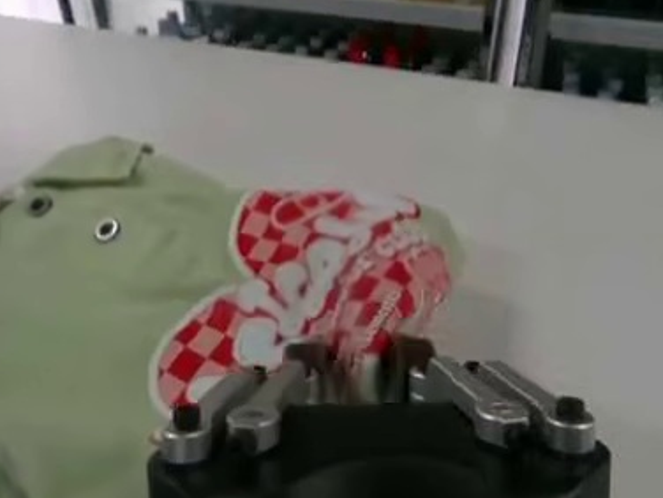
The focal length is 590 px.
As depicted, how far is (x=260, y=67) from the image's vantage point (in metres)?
0.593

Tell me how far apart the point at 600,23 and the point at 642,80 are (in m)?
0.212

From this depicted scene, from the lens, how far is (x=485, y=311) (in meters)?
0.308

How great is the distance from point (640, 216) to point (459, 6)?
0.743 m

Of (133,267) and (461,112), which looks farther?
(461,112)

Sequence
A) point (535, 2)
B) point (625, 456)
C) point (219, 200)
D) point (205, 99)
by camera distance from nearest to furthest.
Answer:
point (625, 456) → point (219, 200) → point (205, 99) → point (535, 2)

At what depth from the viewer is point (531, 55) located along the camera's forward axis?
3.219 ft

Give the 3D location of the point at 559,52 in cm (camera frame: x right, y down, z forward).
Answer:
(45.8, -39.4, 114.4)

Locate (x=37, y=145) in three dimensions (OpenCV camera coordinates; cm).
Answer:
(-23.9, -8.4, 47.6)

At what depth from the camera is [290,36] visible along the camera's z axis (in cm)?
135.6

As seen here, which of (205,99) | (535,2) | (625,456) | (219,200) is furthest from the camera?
(535,2)

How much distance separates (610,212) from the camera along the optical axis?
0.372m

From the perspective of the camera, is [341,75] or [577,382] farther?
[341,75]

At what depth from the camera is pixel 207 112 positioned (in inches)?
20.20

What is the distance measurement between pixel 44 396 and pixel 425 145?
31.1 centimetres

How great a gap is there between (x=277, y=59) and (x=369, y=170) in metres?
0.247

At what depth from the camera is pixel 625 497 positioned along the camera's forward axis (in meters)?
0.224

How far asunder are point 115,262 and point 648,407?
28.1cm

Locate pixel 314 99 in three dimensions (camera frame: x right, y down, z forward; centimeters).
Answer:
(-1.5, -13.5, 52.5)

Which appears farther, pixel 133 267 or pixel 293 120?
pixel 293 120

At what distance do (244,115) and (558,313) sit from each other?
316 millimetres

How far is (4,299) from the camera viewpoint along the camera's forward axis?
319mm

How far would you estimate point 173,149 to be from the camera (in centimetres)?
46.1
